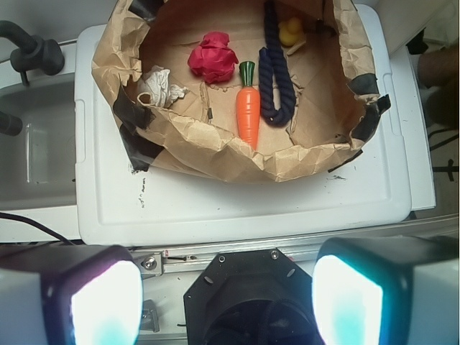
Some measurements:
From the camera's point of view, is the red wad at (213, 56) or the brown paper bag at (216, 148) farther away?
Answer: the red wad
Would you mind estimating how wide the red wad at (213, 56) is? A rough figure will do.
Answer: 0.05 m
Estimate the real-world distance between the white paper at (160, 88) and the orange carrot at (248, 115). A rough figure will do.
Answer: 0.10 m
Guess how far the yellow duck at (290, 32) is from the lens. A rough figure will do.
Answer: 0.28 m
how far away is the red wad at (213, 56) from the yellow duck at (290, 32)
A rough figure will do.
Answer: 0.11 m
